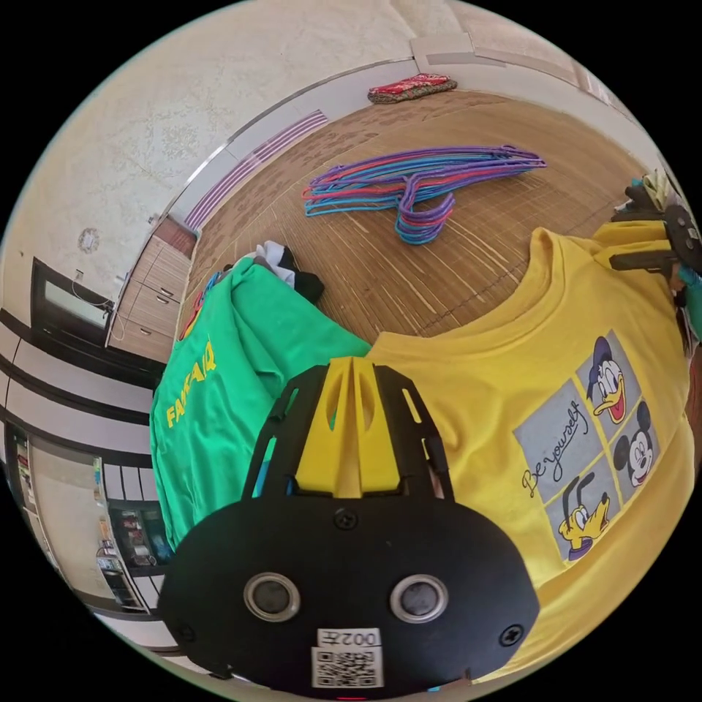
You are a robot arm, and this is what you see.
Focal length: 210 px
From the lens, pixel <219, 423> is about 33 cm away.
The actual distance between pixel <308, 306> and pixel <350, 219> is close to 27 cm.
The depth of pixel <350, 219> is 42 cm.
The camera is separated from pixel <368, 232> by 38 cm.
